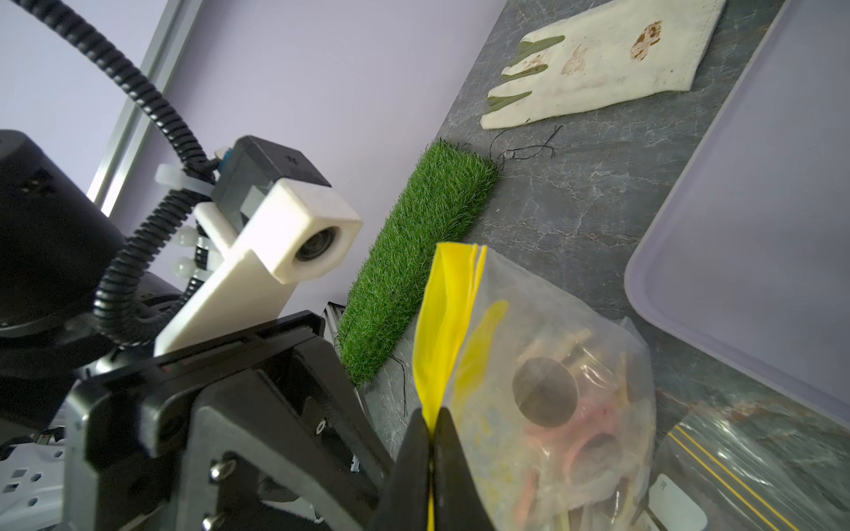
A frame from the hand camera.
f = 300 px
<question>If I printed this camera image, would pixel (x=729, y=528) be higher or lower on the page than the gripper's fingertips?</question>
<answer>Lower.</answer>
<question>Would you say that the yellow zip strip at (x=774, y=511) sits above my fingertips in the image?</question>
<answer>No.</answer>
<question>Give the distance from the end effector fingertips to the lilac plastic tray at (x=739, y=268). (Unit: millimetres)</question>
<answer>221 millimetres.</answer>
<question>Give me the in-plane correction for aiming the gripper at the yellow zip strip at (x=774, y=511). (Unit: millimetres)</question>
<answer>Right 174 millimetres, down 85 millimetres.</answer>
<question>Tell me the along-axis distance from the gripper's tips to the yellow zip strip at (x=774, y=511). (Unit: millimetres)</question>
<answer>19 millimetres.</answer>
